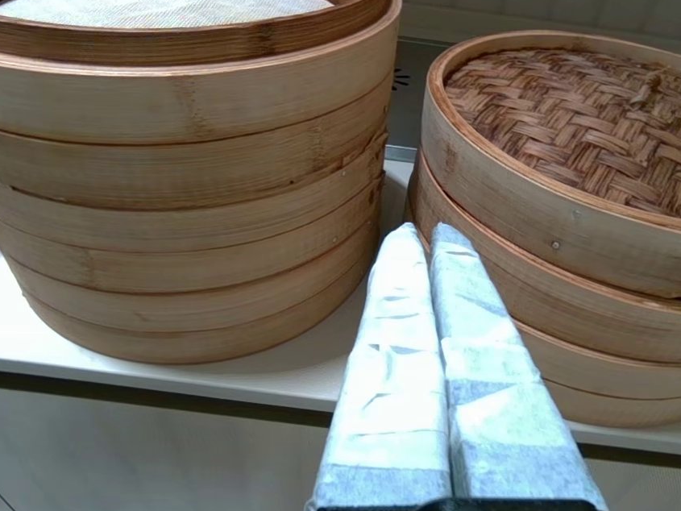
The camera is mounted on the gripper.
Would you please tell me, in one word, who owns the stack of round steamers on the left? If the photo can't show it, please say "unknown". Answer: Unknown
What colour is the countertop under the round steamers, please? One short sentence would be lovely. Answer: The countertop is white.
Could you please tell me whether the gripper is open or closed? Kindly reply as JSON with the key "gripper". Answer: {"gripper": "closed"}
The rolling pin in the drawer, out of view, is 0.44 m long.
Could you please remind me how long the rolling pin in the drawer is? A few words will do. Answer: It is 0.44 m long.
In this picture, how far from the camera is the dark brown woven lid seen at column 648, row 133, in inches? Just the number. Answer: 12.0
